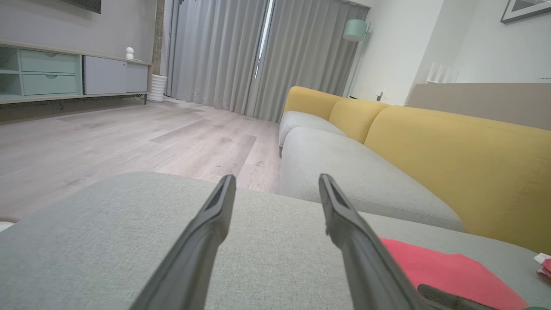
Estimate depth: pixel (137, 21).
Depth: 98.3in.
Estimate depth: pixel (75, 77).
Depth: 61.7in.
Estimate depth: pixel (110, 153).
Depth: 47.6in.
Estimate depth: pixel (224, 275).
Depth: 8.9in.
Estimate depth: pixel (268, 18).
Depth: 125.3in.
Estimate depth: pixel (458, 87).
Depth: 49.3in.
